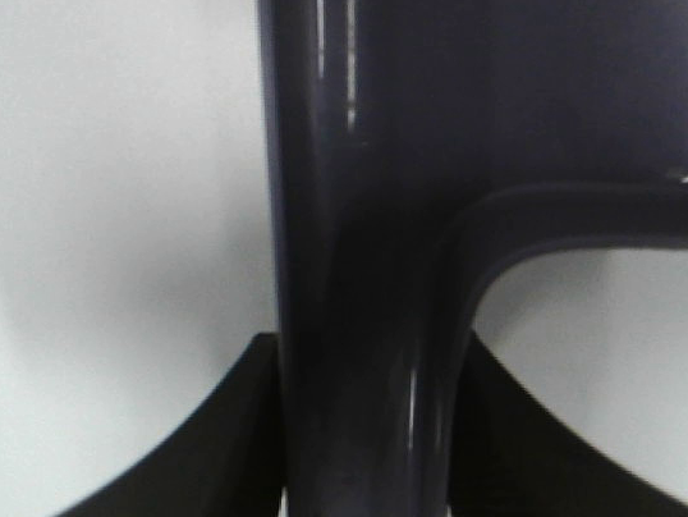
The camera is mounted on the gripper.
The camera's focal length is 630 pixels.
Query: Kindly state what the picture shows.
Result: The picture shows a close view of a shiny, dark, smoothly curved object against a plain, light grey surface.
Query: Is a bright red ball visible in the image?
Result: No, there is none.
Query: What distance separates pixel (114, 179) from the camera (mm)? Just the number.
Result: 125
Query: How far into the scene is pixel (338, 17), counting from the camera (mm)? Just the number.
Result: 108
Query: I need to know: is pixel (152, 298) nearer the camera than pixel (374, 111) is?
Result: No.
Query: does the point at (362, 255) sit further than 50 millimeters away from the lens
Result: Yes.
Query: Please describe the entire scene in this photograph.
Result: A glossy, dark object with smooth, curved edges dominates the upper and central part of the view, extending to the right side. Further dark shapes slope outward on both sides near the bottom edge. The background is a plain, pale grey surface with soft shadows.
